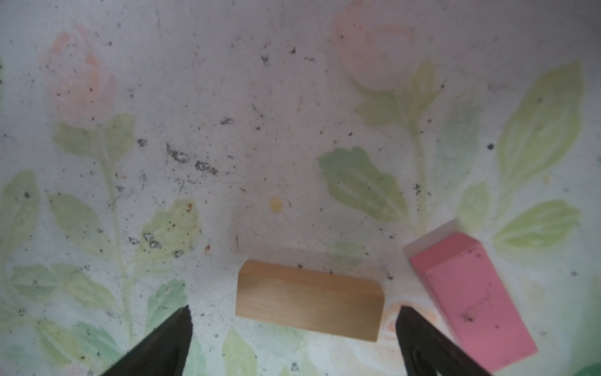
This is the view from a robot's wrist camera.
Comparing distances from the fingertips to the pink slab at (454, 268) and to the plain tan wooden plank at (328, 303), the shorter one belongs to the plain tan wooden plank.
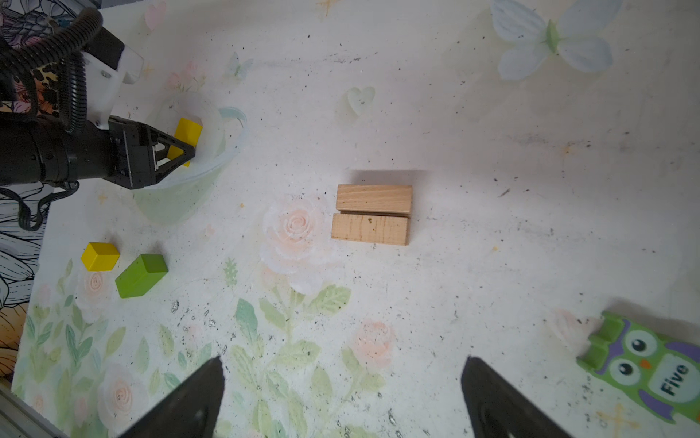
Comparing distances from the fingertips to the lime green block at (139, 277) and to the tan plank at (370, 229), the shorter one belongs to the tan plank.
